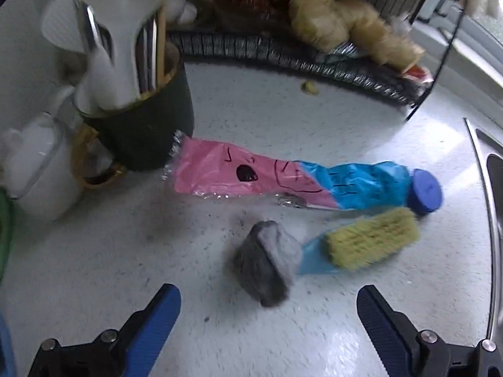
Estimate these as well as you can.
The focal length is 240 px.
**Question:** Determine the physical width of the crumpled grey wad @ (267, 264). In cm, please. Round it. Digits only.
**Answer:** 4

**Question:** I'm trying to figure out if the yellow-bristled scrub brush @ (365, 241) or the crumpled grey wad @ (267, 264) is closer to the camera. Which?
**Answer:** crumpled grey wad

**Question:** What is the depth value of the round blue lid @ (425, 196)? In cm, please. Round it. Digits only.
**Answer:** 20

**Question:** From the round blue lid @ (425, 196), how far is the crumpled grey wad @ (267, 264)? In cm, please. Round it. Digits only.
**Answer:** 17

